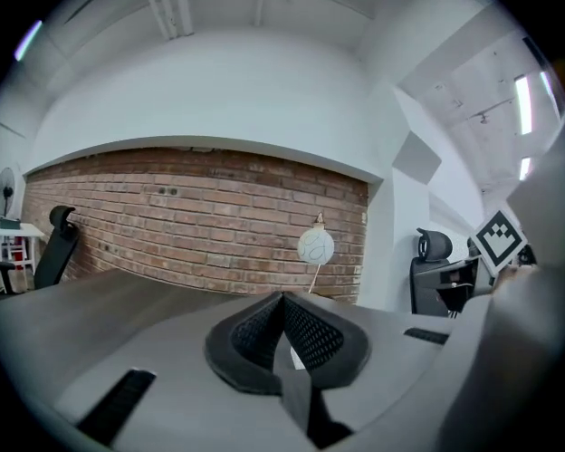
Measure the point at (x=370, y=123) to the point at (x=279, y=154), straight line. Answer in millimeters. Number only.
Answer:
647
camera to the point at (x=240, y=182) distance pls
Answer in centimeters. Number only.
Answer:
62.3
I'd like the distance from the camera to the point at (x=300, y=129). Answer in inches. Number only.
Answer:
21.5
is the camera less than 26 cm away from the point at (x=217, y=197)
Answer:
no
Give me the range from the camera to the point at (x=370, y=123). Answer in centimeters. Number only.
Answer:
64.5
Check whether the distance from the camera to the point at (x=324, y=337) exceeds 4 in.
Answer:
no
